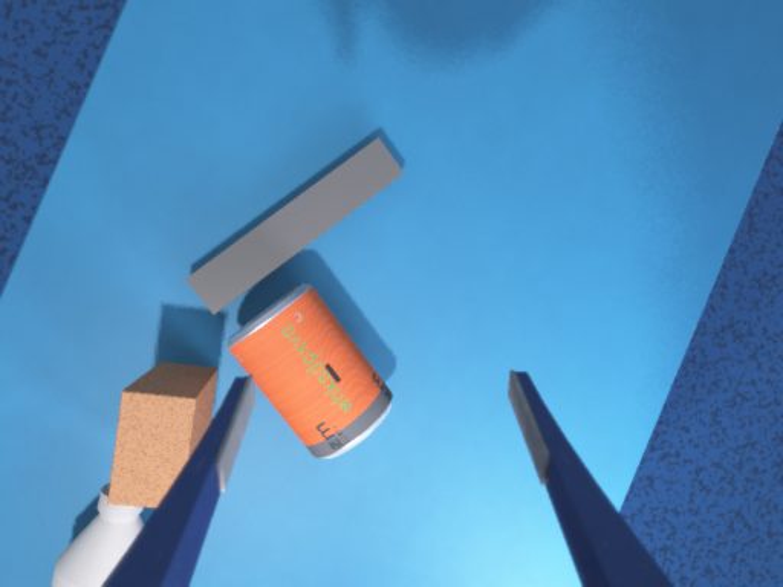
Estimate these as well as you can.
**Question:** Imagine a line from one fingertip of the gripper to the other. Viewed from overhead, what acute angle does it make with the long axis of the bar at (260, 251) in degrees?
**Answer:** ~36 degrees

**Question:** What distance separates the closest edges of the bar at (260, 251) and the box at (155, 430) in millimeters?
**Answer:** ~43 millimetres

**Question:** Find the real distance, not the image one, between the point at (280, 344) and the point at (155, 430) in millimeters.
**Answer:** ~91 millimetres

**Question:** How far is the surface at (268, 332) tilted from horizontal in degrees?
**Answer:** ~6 degrees

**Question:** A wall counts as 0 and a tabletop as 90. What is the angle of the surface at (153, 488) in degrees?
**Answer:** ~90 degrees

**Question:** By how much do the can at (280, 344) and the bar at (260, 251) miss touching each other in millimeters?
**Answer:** ~20 millimetres

